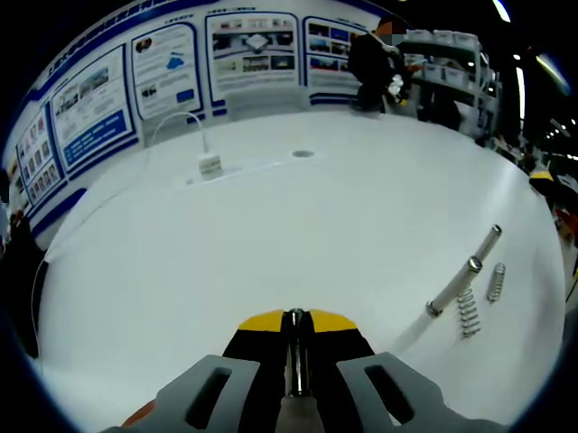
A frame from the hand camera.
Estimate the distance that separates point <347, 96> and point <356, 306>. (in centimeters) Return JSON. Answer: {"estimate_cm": 256.4}
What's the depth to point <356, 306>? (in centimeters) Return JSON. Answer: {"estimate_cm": 12.2}
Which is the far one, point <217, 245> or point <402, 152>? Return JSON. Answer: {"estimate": "point <402, 152>"}
